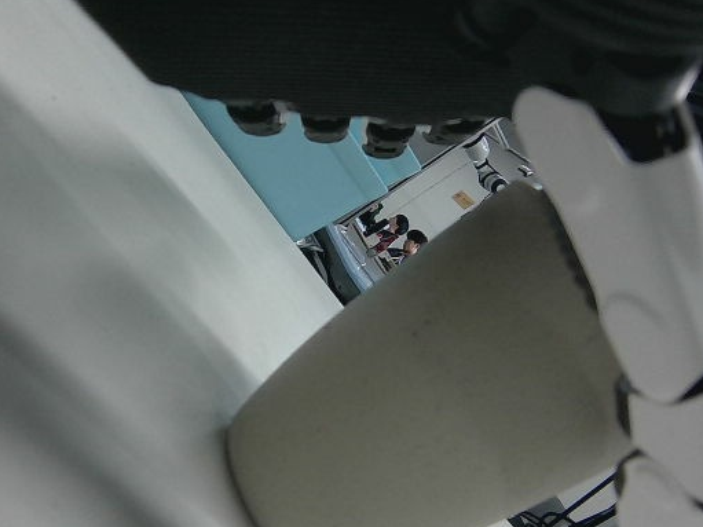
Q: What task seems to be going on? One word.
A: Grasping
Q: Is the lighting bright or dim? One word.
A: Dim
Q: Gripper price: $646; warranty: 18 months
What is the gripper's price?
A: $646
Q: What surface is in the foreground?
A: A smooth, plain white or pale grey surface.
Q: Estimate the extra distance from the camera to the spot at pixel x=114, y=295 compared with the cup at x=434, y=403.
A: roughly 2.7 centimeters
Q: In this image, which is closer: the spot at pixel x=255, y=44 or the spot at pixel x=519, y=238?
A: the spot at pixel x=255, y=44
